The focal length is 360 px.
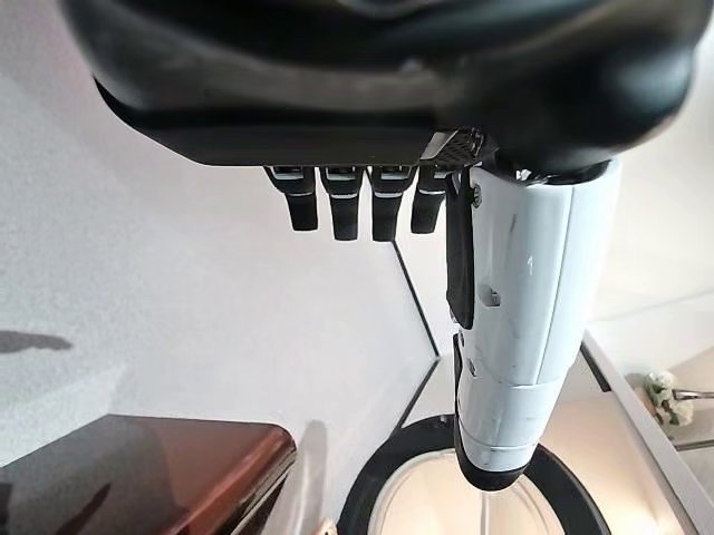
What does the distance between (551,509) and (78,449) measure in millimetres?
552

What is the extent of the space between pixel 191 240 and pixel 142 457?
472 millimetres

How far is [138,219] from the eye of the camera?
0.659 m

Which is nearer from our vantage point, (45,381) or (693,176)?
(45,381)

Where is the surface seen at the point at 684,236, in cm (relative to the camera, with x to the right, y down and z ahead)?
(99.1, -8.3, 111.7)

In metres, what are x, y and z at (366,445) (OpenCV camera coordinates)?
(-0.004, 0.512, 1.009)

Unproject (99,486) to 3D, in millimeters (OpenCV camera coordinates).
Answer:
(-244, 203, 323)

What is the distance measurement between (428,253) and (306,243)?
65.6cm

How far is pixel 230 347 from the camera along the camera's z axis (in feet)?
2.423

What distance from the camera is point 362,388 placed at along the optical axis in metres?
1.085

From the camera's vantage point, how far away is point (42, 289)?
50.2cm

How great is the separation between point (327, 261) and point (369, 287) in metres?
0.252

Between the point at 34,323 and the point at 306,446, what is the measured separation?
1.879 ft

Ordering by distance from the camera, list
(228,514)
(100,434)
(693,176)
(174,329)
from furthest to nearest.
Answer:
(693,176) → (174,329) → (100,434) → (228,514)

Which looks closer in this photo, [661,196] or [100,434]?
[100,434]

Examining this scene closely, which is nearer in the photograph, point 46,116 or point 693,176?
point 46,116

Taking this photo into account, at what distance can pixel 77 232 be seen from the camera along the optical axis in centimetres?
56.4

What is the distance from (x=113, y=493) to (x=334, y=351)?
0.735 metres

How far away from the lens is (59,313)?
0.511 metres

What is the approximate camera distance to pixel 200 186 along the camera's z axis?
2.644ft

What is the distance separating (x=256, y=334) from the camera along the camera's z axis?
2.646ft

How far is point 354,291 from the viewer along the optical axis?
1231 mm

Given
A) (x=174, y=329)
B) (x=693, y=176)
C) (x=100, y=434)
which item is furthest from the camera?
(x=693, y=176)
